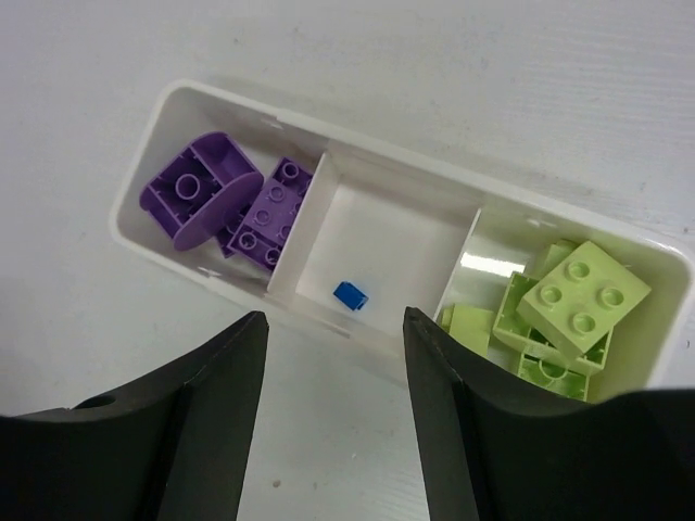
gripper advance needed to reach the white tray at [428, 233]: 93 mm
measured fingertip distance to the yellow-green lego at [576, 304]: 100 mm
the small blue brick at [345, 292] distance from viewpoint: 243 mm
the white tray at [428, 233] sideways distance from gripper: right: 52 mm
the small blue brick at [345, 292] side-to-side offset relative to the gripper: right: 3 mm
